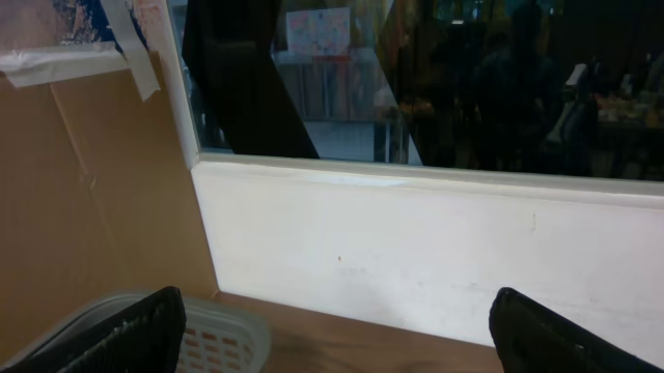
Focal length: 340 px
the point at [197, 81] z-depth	73.3 centimeters
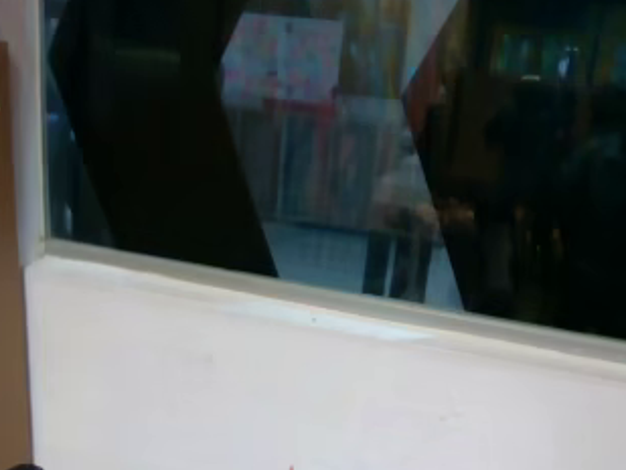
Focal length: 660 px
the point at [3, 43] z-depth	71.6 centimeters
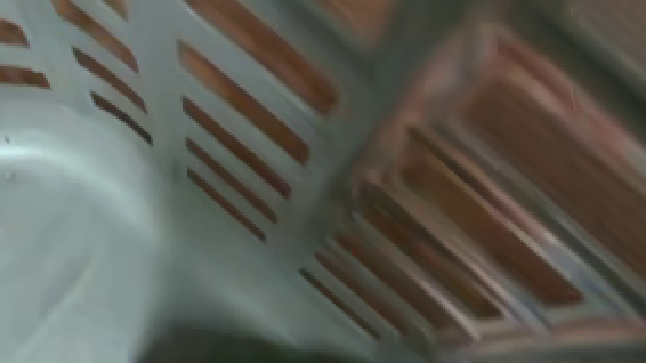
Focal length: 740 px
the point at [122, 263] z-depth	19.2 centimeters
